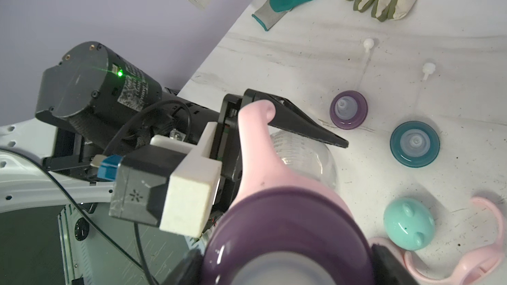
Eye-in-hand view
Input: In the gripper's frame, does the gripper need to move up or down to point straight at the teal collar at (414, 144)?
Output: down
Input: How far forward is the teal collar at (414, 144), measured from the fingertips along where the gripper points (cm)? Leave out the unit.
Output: 24.0
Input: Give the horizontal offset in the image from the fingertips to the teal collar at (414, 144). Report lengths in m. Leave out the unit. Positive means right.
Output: 0.191
